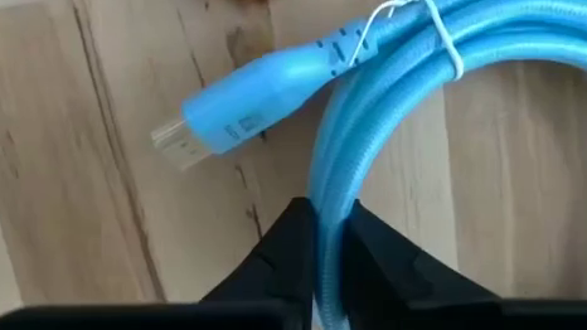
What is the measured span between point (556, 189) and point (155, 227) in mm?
118

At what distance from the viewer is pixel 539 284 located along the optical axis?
126 millimetres

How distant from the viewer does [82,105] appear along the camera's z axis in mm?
113

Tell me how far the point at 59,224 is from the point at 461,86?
12.3 centimetres

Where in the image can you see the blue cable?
(484,56)

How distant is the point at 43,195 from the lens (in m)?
0.119

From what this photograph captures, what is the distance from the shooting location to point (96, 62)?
0.111 metres

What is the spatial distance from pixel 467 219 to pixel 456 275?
0.199 feet

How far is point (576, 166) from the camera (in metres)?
0.118

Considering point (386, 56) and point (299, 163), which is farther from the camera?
point (299, 163)

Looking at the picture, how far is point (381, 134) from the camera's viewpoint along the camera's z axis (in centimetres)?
8.9

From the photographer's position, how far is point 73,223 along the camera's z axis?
120 millimetres

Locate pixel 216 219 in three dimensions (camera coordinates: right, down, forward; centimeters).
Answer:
(-2.3, 1.6, 12.1)

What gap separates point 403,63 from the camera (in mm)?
88

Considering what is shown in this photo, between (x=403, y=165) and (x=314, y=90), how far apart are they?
0.139 ft

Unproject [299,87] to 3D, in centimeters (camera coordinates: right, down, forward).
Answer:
(0.1, -1.7, 8.7)

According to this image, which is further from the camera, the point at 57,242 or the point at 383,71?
the point at 57,242

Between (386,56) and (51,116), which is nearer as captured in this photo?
(386,56)
